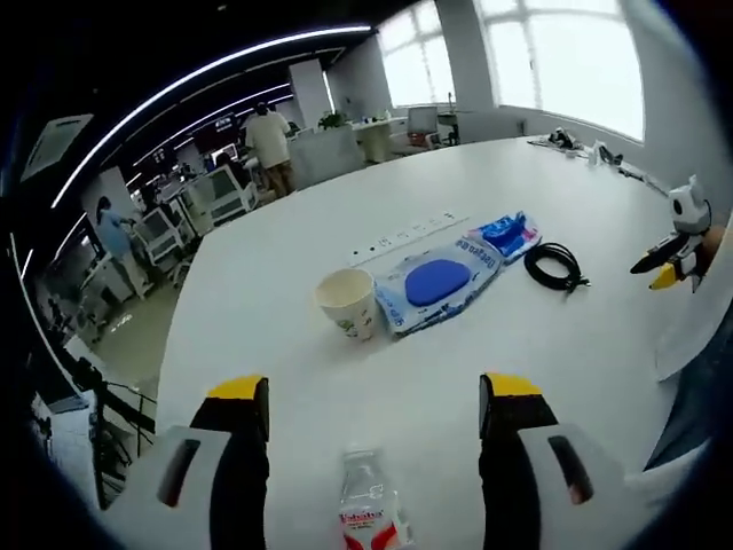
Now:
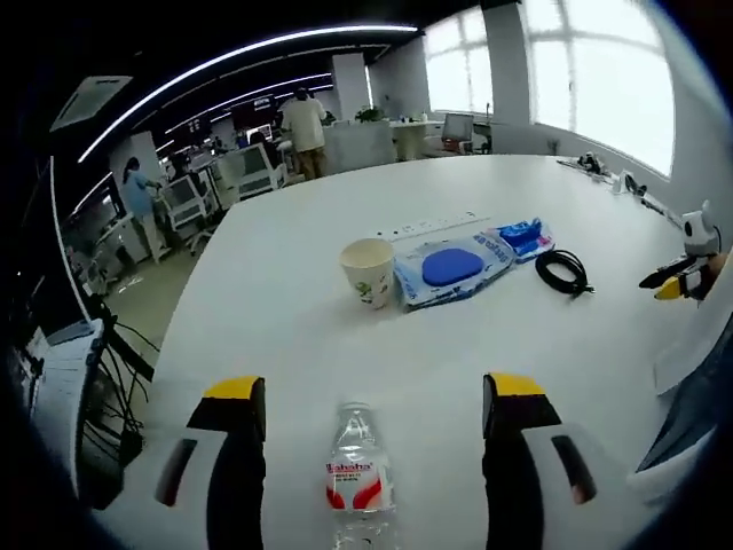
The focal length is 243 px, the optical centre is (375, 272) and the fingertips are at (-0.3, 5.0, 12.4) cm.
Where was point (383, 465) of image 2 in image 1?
[394, 509]
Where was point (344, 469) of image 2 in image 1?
[356, 518]
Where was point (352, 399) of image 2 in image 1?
[353, 445]
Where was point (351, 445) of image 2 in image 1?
[359, 494]
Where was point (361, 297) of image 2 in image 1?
[345, 332]
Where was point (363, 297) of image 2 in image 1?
[347, 332]
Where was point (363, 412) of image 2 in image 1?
[367, 460]
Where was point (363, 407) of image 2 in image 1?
[366, 454]
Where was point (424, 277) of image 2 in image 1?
[409, 299]
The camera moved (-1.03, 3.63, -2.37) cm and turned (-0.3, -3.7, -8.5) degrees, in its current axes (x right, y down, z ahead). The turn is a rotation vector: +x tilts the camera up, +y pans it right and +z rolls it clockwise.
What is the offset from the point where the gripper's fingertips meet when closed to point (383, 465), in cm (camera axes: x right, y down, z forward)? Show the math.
Match in image 1: (394, 509)
Lens distortion: too large to triangulate
Estimated depth: about 14.4 cm
Right of the camera: about 0.6 cm
Down from the camera: about 15.0 cm
Offset = (right, down, depth) - fingertips = (0.6, 15.0, 14.4) - (-0.3, 5.0, 12.4) = (0.9, 10.0, 2.0) cm
Would the fingertips close on that exact spot? no
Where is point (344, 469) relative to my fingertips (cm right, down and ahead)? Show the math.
Match in image 1: (356, 518)
Lens distortion: too large to triangulate
Estimated depth: about 13.7 cm
Right of the camera: about -2.3 cm
Down from the camera: about 14.9 cm
Offset = (right, down, depth) - fingertips = (-2.3, 14.9, 13.7) - (-0.3, 5.0, 12.4) = (-2.0, 9.9, 1.3) cm
Would the fingertips close on that exact spot? no
